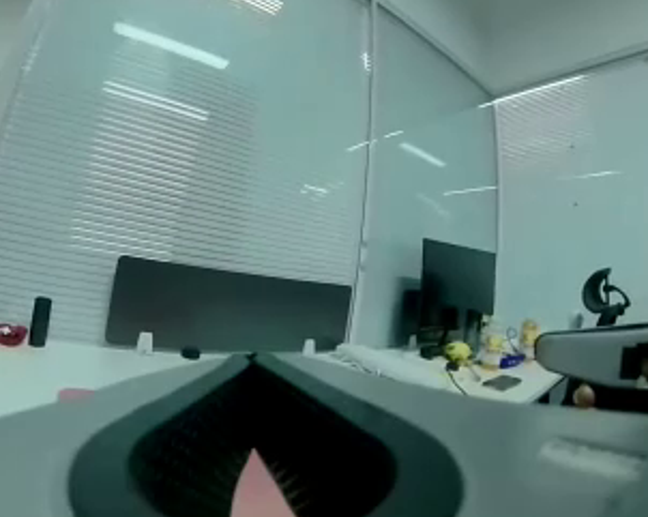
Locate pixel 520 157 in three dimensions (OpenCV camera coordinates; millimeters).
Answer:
(1279, -587, 1943)

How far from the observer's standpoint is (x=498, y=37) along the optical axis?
1.95 meters

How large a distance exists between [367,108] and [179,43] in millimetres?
805

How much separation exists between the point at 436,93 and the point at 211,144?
1.32m

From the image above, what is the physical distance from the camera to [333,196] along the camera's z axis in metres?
1.18

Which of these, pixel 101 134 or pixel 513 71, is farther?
pixel 513 71

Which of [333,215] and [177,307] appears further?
[333,215]

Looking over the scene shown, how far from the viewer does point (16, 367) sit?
1.485 feet

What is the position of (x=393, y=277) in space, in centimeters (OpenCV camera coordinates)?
(29.5, 8.4, 141.3)

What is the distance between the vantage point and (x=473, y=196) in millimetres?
1832

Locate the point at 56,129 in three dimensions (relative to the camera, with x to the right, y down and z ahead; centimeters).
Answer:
(-66.8, -31.1, 59.2)

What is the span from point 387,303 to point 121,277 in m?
1.03

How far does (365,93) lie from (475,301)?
105.2 centimetres

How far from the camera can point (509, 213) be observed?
1.99 m

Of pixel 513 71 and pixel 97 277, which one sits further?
pixel 513 71

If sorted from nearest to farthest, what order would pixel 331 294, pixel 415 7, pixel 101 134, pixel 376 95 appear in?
1. pixel 101 134
2. pixel 331 294
3. pixel 376 95
4. pixel 415 7

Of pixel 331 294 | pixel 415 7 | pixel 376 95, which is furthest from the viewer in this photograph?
pixel 415 7

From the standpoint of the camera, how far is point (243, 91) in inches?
36.28

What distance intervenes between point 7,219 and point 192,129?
565 millimetres

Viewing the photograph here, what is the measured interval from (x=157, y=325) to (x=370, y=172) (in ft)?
3.15

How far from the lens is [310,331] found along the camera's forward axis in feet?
3.61

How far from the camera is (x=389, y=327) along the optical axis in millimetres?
1414

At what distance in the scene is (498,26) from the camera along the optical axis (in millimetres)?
1938
